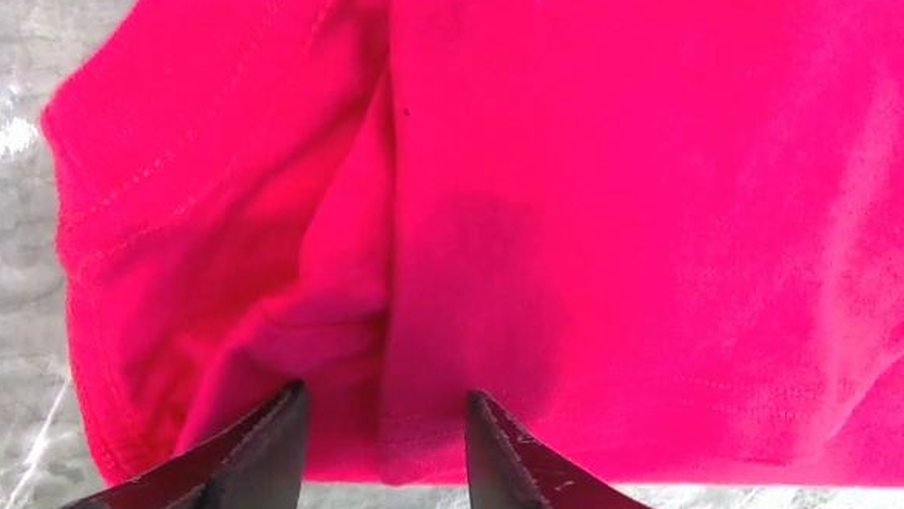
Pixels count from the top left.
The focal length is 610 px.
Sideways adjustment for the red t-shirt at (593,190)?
right by 1.8 in

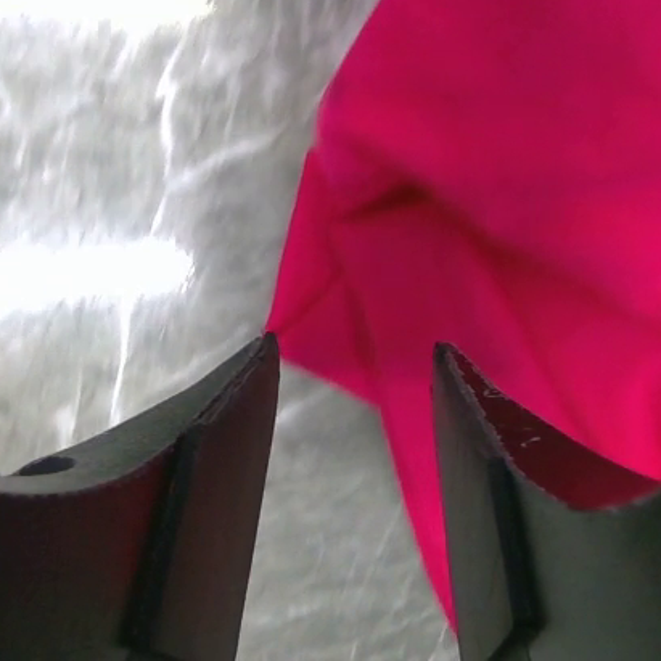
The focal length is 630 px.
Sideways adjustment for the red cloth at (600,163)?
right by 2.5 in

